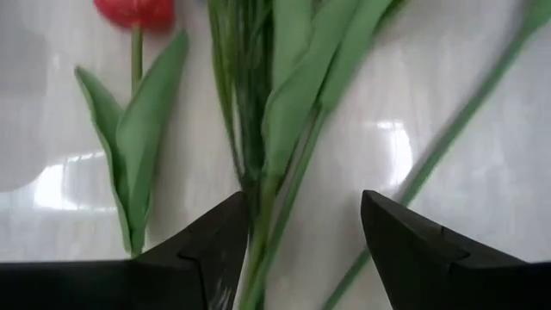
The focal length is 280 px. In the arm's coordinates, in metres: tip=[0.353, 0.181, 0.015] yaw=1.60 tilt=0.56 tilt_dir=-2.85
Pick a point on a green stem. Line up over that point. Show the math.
Green stem: pixel (253, 294)
Where the gripper would land: (307, 204)
Gap right in the picture ≈ -0.022 m
Gap up in the picture ≈ -0.037 m
Picture right, in the arm's axes = (cos(yaw), sin(yaw)) = (cos(1.60), sin(1.60)) = (-0.029, 1.000)
Picture up, in the arm's axes = (-sin(yaw), cos(yaw)) = (-1.000, -0.029)
Move = gap right × picture right + gap up × picture up = -0.022 × (-0.029, 1.000) + (-0.037) × (-1.000, -0.029) = (0.038, -0.021) m
New position = tip + move = (0.353, 0.181) + (0.038, -0.021) = (0.391, 0.160) m
Distance to move = √(0.038² + (-0.021)²) = 0.043 m
Lined up already (within 0.02 m)? 0.043 ≥ 0.02, so no
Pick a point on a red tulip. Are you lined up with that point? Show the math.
Red tulip: pixel (146, 13)
Where the gripper would land: (307, 204)
Gap right in the picture ≈ -0.069 m
Gap up in the picture ≈ 0.083 m
Picture right, in the arm's axes = (cos(yaw), sin(yaw)) = (cos(1.60), sin(1.60)) = (-0.029, 1.000)
Picture up, in the arm's axes = (-sin(yaw), cos(yaw)) = (-1.000, -0.029)
Move = gap right × picture right + gap up × picture up = -0.069 × (-0.029, 1.000) + 0.083 × (-1.000, -0.029) = (-0.081, -0.071) m
New position = tip + move = (0.353, 0.181) + (-0.081, -0.071) = (0.272, 0.110) m
Distance to move = √((-0.081)² + (-0.071)²) = 0.108 m
Lined up (within 0.02 m)? 0.108 ≥ 0.02, so no
